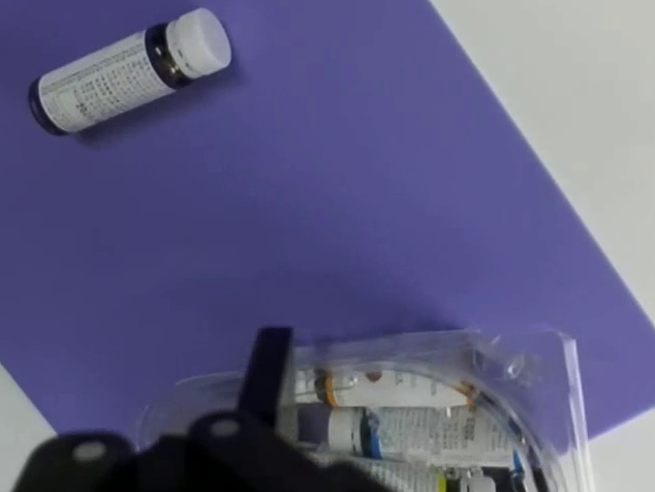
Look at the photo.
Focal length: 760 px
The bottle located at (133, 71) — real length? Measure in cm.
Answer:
About 8.2 centimeters.
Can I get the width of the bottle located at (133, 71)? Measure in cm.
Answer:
Around 2.3 centimeters across.
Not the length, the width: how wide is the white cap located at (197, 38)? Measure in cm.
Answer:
That'd be about 2.1 centimeters.
